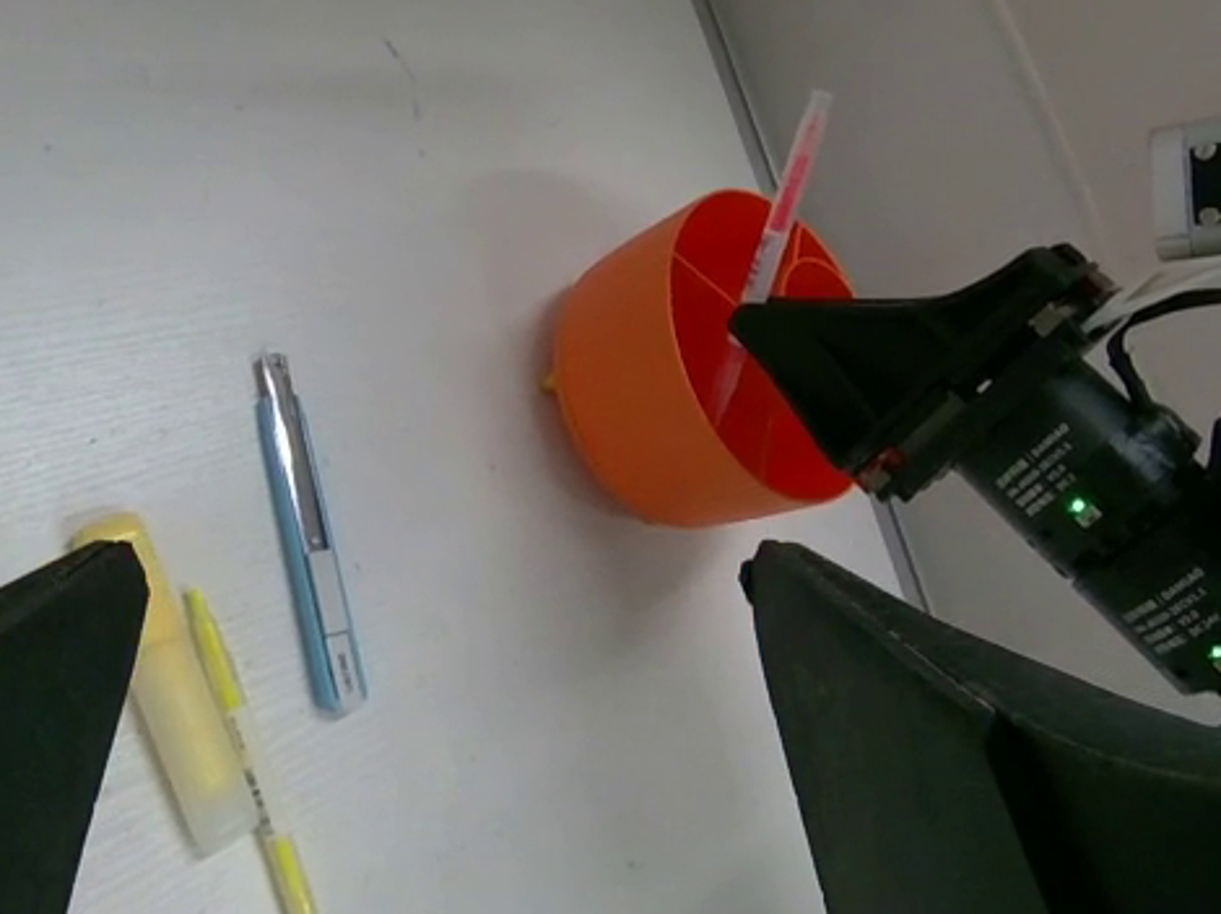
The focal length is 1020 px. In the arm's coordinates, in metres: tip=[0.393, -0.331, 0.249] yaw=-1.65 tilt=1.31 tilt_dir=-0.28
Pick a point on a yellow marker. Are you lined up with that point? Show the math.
Yellow marker: at (279, 850)
Where the gripper would land if it went straight down: (41, 705)
Offset right in the picture ≈ 0.087 m
Offset up in the picture ≈ -0.044 m
Picture right, in the arm's axes = (cos(yaw), sin(yaw)) = (cos(-1.65), sin(-1.65)) = (-0.079, -0.997)
Picture up, in the arm's axes = (-sin(yaw), cos(yaw)) = (0.997, -0.079)
Move = offset right · picture right + offset up · picture up = 0.087 · (-0.079, -0.997) + (-0.044) · (0.997, -0.079) = (-0.051, -0.083) m
New position = tip + move = (0.393, -0.331) + (-0.051, -0.083) = (0.342, -0.414) m
Distance to move = √((-0.051)² + (-0.083)²) = 0.097 m
Lined up (within 0.02 m)? 0.097 ≥ 0.02, so no
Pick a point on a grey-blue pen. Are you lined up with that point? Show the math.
Grey-blue pen: at (289, 463)
Where the gripper would land if it went straight down: (41, 705)
Offset right in the picture ≈ 0.078 m
Offset up in the picture ≈ 0.096 m
Picture right, in the arm's axes = (cos(yaw), sin(yaw)) = (cos(-1.65), sin(-1.65)) = (-0.079, -0.997)
Picture up, in the arm's axes = (-sin(yaw), cos(yaw)) = (0.997, -0.079)
Move = offset right · picture right + offset up · picture up = 0.078 · (-0.079, -0.997) + 0.096 · (0.997, -0.079) = (0.090, -0.085) m
New position = tip + move = (0.393, -0.331) + (0.090, -0.085) = (0.483, -0.416) m
Distance to move = √(0.090² + (-0.085)²) = 0.124 m
Lined up (within 0.02 m)? 0.124 ≥ 0.02, so no
